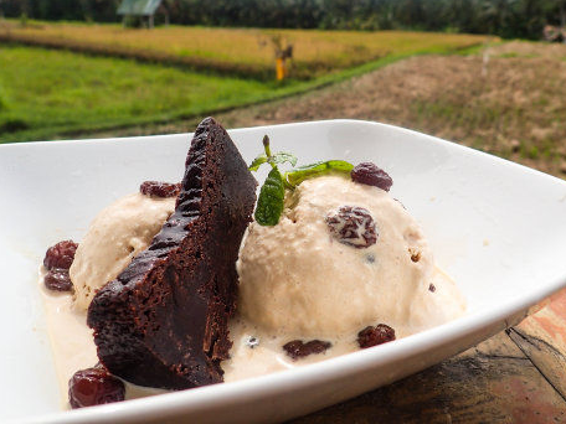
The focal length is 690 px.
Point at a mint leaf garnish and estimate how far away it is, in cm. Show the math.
Location: (286, 180)
Edge pixels: (255, 210), (341, 160)
Size in pixels = √((341 - 255)² + (210 - 160)²) = 99 px
True size ≈ 3.6 cm
Depth = focal length × true size / size in pixels = 690 × 3.6 / 99 = 25.1 cm
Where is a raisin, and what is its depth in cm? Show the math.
Location: (94, 387)
Edge pixels: (70, 389), (123, 386)
Size in pixels = √((123 - 70)² + (389 - 386)²) = 53 px
True size ≈ 1.4 cm
Depth = focal length × true size / size in pixels = 690 × 1.4 / 53 = 18.2 cm
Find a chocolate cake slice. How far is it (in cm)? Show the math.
Location: (183, 277)
Edge pixels: (140, 383), (232, 143)
Size in pixels = √((232 - 140)² + (383 - 143)²) = 257 px
True size ≈ 7.1 cm
Depth = focal length × true size / size in pixels = 690 × 7.1 / 257 = 19.1 cm
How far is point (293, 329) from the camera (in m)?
0.23
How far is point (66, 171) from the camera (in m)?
0.28
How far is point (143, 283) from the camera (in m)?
0.17
